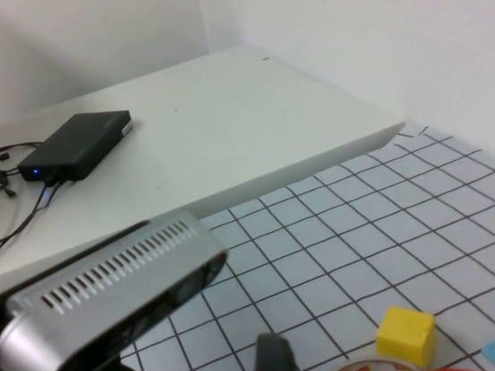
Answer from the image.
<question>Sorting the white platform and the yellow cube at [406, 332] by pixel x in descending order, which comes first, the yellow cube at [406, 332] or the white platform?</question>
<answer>The yellow cube.</answer>
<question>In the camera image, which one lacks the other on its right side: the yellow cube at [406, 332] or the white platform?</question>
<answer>The yellow cube.</answer>
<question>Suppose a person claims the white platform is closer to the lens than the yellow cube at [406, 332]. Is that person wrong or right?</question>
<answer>Wrong.</answer>
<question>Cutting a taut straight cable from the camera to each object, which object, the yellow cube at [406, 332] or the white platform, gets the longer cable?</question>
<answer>The white platform.</answer>
